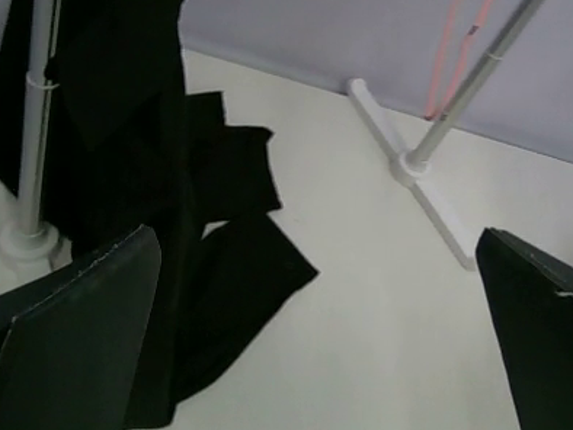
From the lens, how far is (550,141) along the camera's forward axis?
1.021 metres

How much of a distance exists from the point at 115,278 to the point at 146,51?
0.695 ft

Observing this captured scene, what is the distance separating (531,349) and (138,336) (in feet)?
0.293

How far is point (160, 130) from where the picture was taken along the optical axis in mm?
409

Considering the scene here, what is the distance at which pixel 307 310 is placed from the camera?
68.8 cm

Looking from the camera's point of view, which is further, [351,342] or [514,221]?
[514,221]

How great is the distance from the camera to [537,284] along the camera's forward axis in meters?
0.112

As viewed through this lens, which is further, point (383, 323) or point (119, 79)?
point (383, 323)

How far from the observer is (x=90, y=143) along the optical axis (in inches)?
12.51

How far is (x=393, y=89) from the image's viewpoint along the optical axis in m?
0.946

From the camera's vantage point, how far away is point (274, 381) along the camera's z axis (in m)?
0.627

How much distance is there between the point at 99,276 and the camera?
0.116 metres

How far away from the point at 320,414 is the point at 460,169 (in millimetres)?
486

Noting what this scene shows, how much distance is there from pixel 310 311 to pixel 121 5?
0.463 m

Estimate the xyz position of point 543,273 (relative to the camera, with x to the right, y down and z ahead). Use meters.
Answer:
(0.051, 0.012, 0.110)

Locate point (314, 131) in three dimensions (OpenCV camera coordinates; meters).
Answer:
(0.044, -0.129, 0.864)

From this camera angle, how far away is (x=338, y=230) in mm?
770

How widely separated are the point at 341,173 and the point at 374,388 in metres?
0.313

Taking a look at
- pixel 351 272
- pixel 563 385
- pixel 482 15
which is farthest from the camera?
pixel 482 15

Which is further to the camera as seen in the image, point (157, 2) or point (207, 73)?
point (207, 73)

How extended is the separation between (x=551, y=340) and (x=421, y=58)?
2.785 feet

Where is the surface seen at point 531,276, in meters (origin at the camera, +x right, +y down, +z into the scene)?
(0.051, 0.013, 0.115)

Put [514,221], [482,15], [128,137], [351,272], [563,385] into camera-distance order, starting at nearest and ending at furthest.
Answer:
[563,385]
[128,137]
[351,272]
[482,15]
[514,221]
